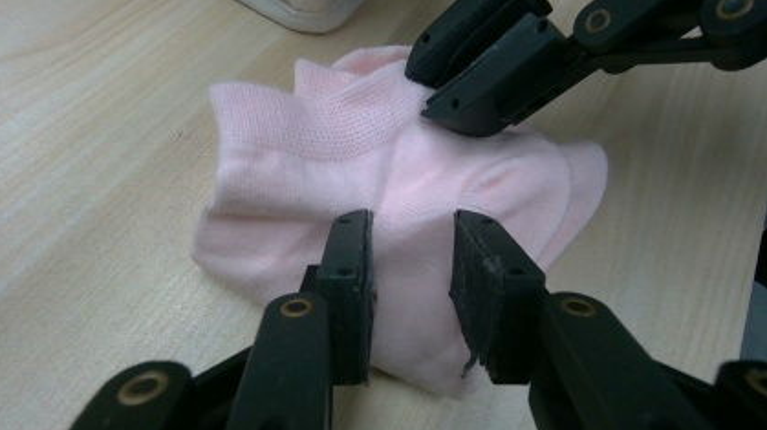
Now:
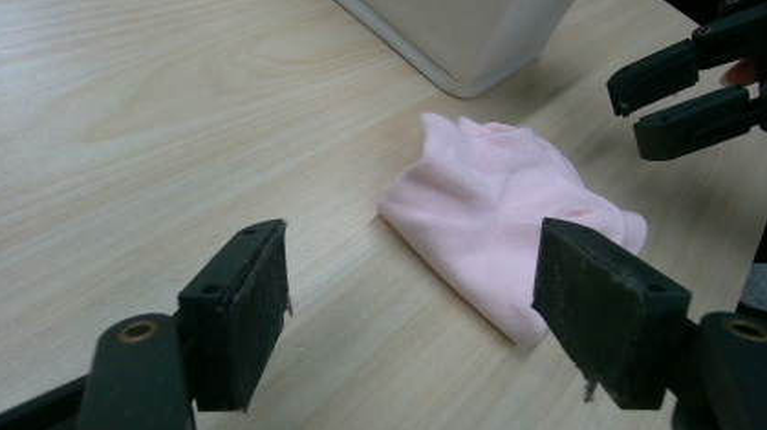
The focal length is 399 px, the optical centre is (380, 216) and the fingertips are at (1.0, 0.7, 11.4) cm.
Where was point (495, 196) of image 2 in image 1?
[369, 194]
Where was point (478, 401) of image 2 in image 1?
out of view
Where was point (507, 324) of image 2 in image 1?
[420, 373]
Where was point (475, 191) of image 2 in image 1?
[327, 207]
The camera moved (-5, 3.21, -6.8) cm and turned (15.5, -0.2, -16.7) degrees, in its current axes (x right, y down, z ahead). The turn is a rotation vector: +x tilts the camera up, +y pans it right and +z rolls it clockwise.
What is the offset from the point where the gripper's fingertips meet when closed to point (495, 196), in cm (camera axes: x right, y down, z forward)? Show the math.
In image 1: (369, 194)
Lens distortion: small
Corrected for the turn = (369, 194) rotated by (-15.5, 0.2, 16.7) degrees = (361, 300)
Disparity in x = 361 - 495 = -134 px
Pixels from centre = 361 - 380 = -19 px
Depth = (focal length × move right - pixels from centre × move ahead) / disparity = (399 × (-5) - (-19) × (-6.8)) / (-134) = (-1995 - 129.2) / (-134) = -2124.2 / (-134) = 15.9 cm
Right of the camera = (x - centre x) × depth / focal length = (495 - 380) × 15.9 / 399 = 4.6 cm
Down from the camera = (y - centre y) × depth / focal length = (196 - 216) × 15.9 / 399 = -0.8 cm
From the fingertips = (right, down, depth) - fingertips = (4.6, -0.8, 15.9) - (1.0, 0.7, 11.4) = (3.6, -1.5, 4.5) cm
Between the fingers? no
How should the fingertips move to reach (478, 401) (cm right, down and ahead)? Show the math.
In image 1: out of view, so can't triangulate
Depth ≈ 14.4 cm
Right of the camera = (x - centre x) × depth / focal length = (478 - 380) × 14.4 / 399 = 3.5 cm
Down from the camera = (y - centre y) × depth / focal length = (401 - 216) × 14.4 / 399 = 6.7 cm
From the fingertips = (right, down, depth) - fingertips = (3.5, 6.7, 14.4) - (1.0, 0.7, 11.4) = (2.5, 6.0, 3.0) cm
Between the fingers? no
